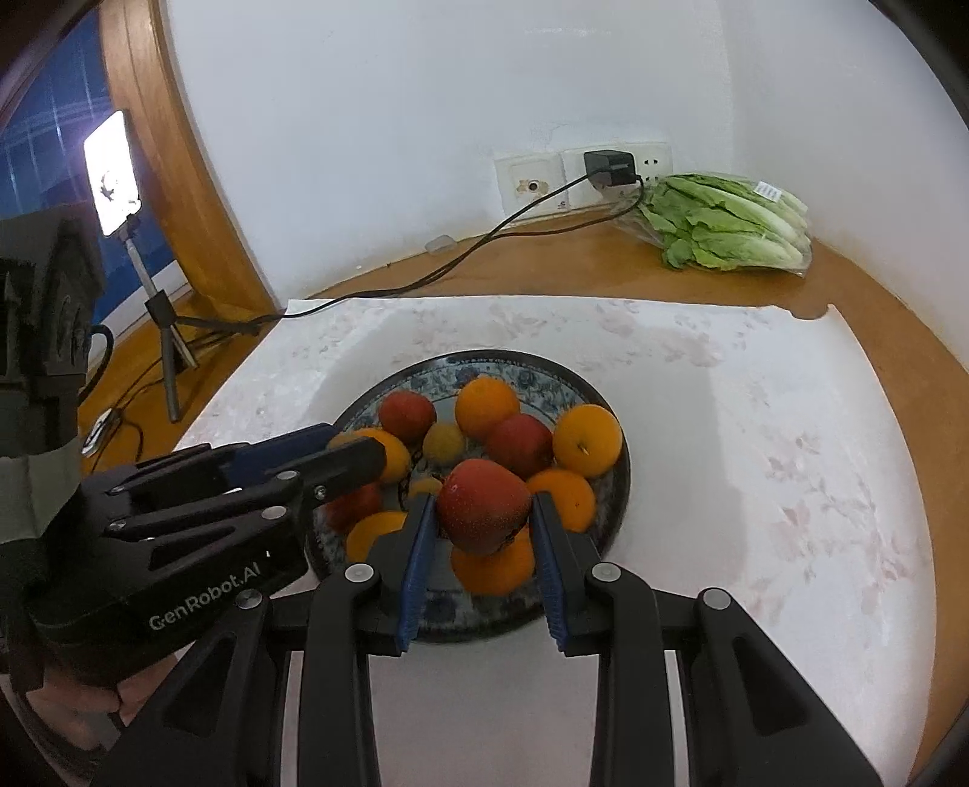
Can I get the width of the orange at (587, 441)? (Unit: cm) 3.1 centimetres
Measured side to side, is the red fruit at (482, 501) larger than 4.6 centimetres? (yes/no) no
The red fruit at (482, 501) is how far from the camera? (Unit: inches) 4.3 inches
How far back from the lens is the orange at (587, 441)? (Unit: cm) 15.3 centimetres
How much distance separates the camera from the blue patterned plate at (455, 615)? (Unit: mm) 141 millimetres
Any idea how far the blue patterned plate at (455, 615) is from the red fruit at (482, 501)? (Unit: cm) 7.0 centimetres
